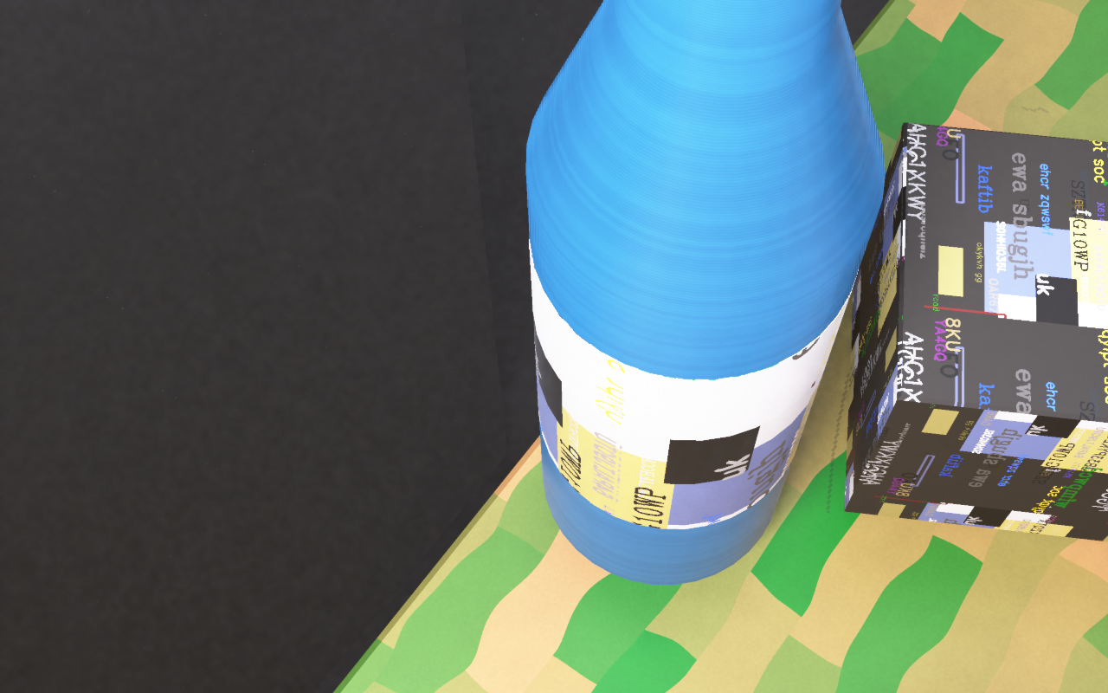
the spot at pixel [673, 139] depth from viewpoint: 0.207 metres
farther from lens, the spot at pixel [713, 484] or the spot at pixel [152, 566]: the spot at pixel [152, 566]
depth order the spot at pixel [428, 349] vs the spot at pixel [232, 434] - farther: the spot at pixel [428, 349]
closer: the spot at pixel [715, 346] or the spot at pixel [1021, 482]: the spot at pixel [715, 346]
